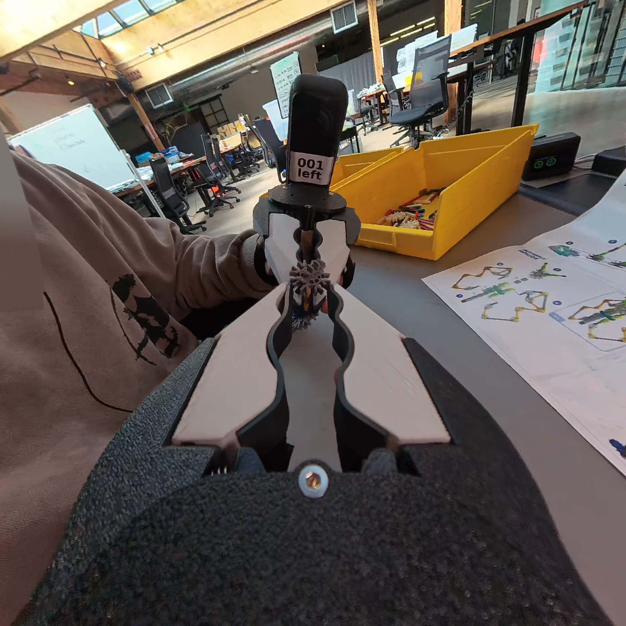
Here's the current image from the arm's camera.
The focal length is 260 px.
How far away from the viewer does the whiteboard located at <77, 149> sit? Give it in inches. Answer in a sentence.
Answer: Looking through the camera, the whiteboard located at <77, 149> is about 94.7 in away.
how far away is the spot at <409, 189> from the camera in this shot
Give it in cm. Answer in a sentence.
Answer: The distance from the camera to the spot at <409, 189> is 58.6 cm.
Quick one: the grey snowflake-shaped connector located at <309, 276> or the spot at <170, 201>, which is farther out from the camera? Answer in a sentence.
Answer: Comparing the spot at <170, 201> with the grey snowflake-shaped connector located at <309, 276>, the object at greater depth is the spot at <170, 201>.
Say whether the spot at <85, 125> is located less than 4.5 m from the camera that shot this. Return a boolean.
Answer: True
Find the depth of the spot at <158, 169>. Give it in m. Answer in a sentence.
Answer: In camera coordinates, the spot at <158, 169> has a depth of 3.055 m.
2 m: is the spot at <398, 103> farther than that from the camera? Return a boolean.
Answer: True
